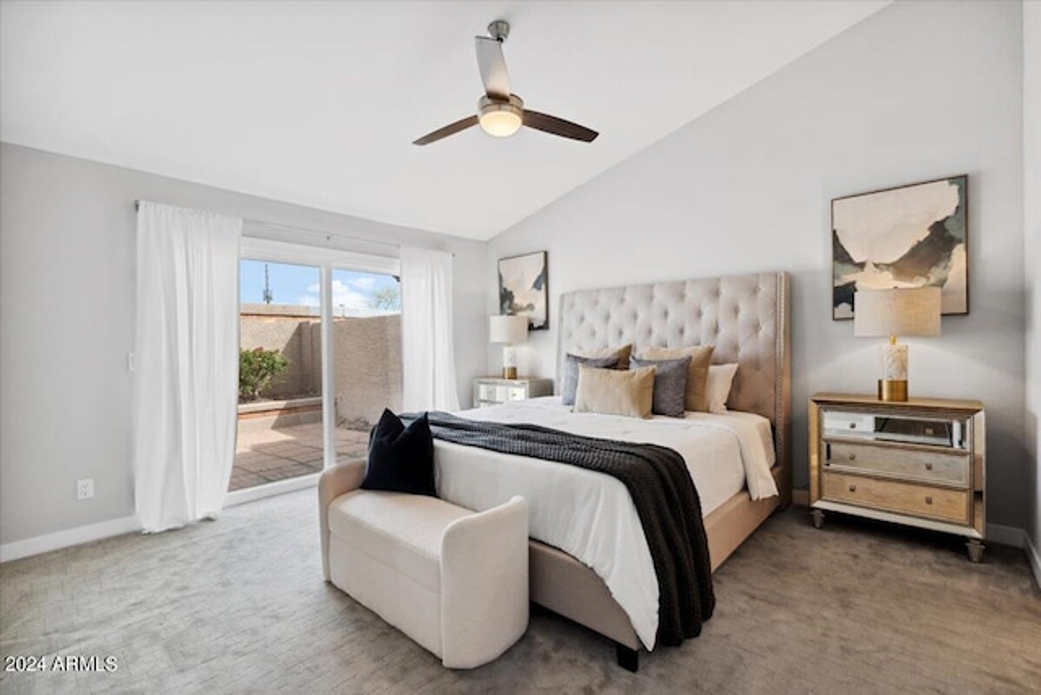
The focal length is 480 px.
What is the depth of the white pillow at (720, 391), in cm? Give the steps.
Edges: (724, 363), (717, 413)
Actual size ≈ 36.5 cm
Apparent size = √((724 − 717)² + (413 − 363)²) = 50 px
Depth = focal length × actual size / apparent size = 480 × 36.5 / 50 = 350.4 cm
